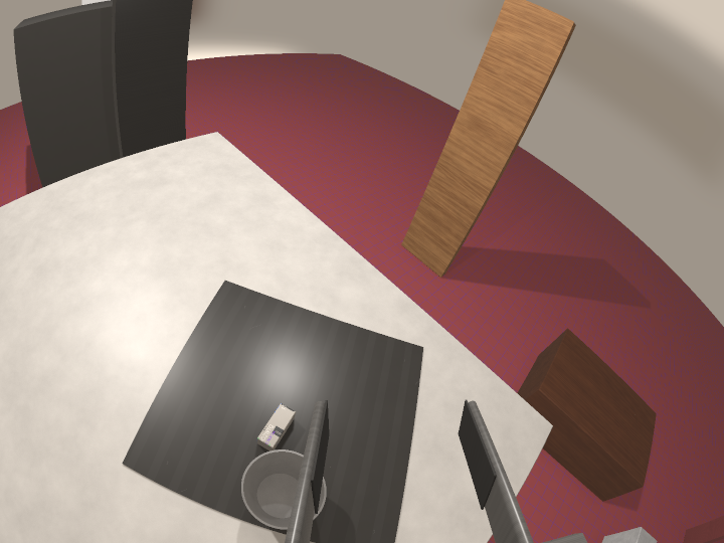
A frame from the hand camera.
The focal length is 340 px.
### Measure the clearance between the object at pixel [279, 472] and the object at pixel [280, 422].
about 0.7 inches

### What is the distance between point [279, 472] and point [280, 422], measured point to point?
about 2.4 inches

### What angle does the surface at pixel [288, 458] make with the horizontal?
about 82 degrees

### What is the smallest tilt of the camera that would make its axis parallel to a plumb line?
about 46 degrees

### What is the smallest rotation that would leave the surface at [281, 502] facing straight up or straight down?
about 0 degrees

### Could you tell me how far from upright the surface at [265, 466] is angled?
about 11 degrees

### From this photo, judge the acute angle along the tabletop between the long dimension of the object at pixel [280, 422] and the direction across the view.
about 66 degrees

